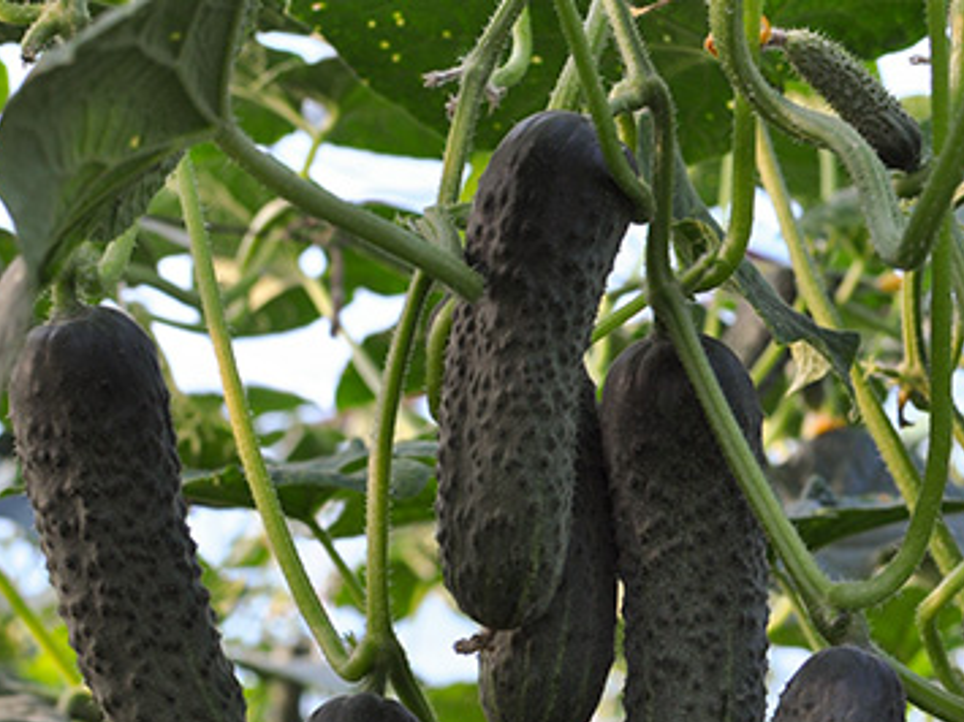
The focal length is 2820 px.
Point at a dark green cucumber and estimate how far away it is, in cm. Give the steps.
Position in the image: (525, 367)
Opposite edges: (487, 622), (558, 112)
Apparent size = sqrt((558 - 487)^2 + (622 - 112)^2) = 515 px
Real size: about 11.1 cm
Depth = focal length * real size / apparent size = 2820 * 11.1 / 515 = 60.8 cm
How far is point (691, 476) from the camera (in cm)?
63.8
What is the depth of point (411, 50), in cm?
90.8
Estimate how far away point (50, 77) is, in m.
0.51
